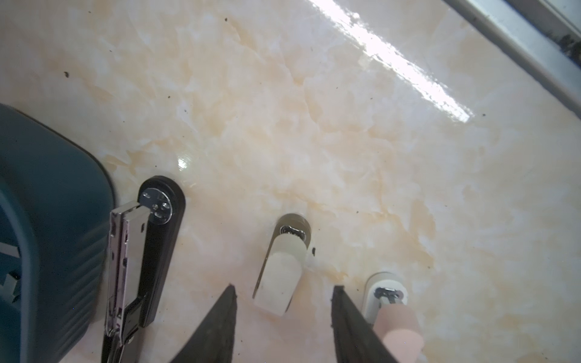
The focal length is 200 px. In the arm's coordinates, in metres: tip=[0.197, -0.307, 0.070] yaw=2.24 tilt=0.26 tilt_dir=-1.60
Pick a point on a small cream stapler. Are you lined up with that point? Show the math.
Small cream stapler: pixel (283, 264)
Going straight down, the gripper lands at: (289, 260)
Offset right in the picture: about -0.004 m
Offset up in the picture: about -0.003 m
Picture right, in the arm's axes = (cos(yaw), sin(yaw)) = (cos(2.24), sin(2.24)) = (-0.620, 0.784)
Picture up, in the arm's axes = (-sin(yaw), cos(yaw)) = (-0.784, -0.620)
Move = offset right * picture right + offset up * picture up = -0.004 * (-0.620, 0.784) + (-0.003) * (-0.784, -0.620) = (0.005, -0.001) m
Target = tip + move = (0.197, -0.307) + (0.005, -0.001) = (0.202, -0.308) m
Distance to move = sqrt(0.005^2 + (-0.001)^2) = 0.005 m
Lined up (within 0.02 m)? 0.005 < 0.02, so yes
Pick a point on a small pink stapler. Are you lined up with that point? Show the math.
Small pink stapler: pixel (392, 308)
Going straight down, the gripper lands at: (289, 260)
Offset right in the picture: about 0.063 m
Offset up in the picture: about -0.031 m
Picture right, in the arm's axes = (cos(yaw), sin(yaw)) = (cos(2.24), sin(2.24)) = (-0.620, 0.784)
Picture up, in the arm's axes = (-sin(yaw), cos(yaw)) = (-0.784, -0.620)
Move = offset right * picture right + offset up * picture up = 0.063 * (-0.620, 0.784) + (-0.031) * (-0.784, -0.620) = (-0.015, 0.069) m
Target = tip + move = (0.197, -0.307) + (-0.015, 0.069) = (0.182, -0.238) m
Distance to move = sqrt((-0.015)^2 + 0.069^2) = 0.071 m
Lined up (within 0.02 m)? 0.071 >= 0.02, so no
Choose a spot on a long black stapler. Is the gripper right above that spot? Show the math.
Long black stapler: pixel (157, 251)
Going straight down, the gripper lands at: (289, 260)
Offset right in the picture: about -0.116 m
Offset up in the picture: about -0.028 m, after correcting for the viewing angle (in raw pixels, the point is above the landing spot)
Picture right, in the arm's axes = (cos(yaw), sin(yaw)) = (cos(2.24), sin(2.24)) = (-0.620, 0.784)
Picture up, in the arm's axes = (-sin(yaw), cos(yaw)) = (-0.784, -0.620)
Move = offset right * picture right + offset up * picture up = -0.116 * (-0.620, 0.784) + (-0.028) * (-0.784, -0.620) = (0.094, -0.074) m
Target = tip + move = (0.197, -0.307) + (0.094, -0.074) = (0.291, -0.381) m
Distance to move = sqrt(0.094^2 + (-0.074)^2) = 0.120 m
Lined up (within 0.02 m)? 0.120 >= 0.02, so no
